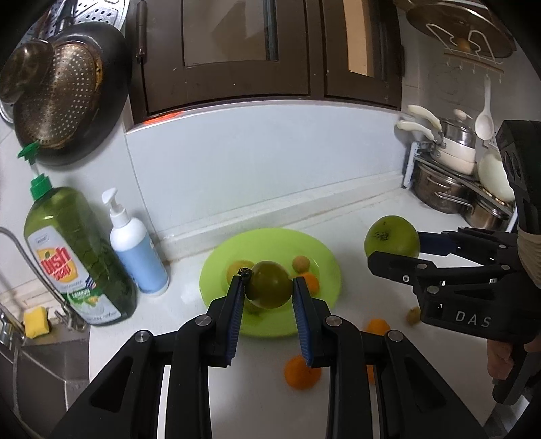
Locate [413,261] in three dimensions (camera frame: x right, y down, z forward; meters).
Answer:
(0.093, 0.021, 0.108)

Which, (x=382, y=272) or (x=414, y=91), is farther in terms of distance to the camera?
(x=414, y=91)

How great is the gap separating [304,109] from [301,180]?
15.0 cm

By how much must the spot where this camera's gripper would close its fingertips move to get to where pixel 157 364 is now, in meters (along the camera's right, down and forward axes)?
(-0.042, 0.017, -0.072)

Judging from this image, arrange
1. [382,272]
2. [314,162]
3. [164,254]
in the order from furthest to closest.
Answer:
1. [314,162]
2. [164,254]
3. [382,272]

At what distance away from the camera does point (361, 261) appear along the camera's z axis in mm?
349

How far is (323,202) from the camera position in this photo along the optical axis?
18.29 inches

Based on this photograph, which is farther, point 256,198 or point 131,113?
point 256,198

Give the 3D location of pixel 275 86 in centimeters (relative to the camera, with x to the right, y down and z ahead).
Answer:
(1.4, -29.2, 35.0)

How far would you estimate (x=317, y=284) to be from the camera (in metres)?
0.285

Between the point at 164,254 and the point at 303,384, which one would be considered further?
the point at 164,254

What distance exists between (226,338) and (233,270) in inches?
8.55

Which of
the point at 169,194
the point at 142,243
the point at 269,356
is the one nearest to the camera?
the point at 269,356

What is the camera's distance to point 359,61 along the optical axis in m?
0.385

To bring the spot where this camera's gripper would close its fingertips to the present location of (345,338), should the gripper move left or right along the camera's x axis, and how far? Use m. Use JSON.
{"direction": "right", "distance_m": 0.028}

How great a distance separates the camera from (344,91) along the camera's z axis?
1.348 ft

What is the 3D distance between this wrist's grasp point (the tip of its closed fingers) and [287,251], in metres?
0.242

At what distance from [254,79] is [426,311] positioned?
16.94 inches

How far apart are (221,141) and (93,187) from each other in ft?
0.756

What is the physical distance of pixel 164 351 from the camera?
0.061 meters

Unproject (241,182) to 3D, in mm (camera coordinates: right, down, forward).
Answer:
(-49, -85, 368)

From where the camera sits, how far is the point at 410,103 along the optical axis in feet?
1.557

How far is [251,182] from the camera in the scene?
0.376 metres

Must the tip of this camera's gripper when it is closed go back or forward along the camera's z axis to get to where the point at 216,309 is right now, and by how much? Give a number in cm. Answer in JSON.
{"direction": "back", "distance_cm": 4.4}

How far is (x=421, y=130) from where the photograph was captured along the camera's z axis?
0.413 meters

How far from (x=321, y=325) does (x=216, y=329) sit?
41 millimetres

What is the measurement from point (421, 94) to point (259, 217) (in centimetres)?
66.4
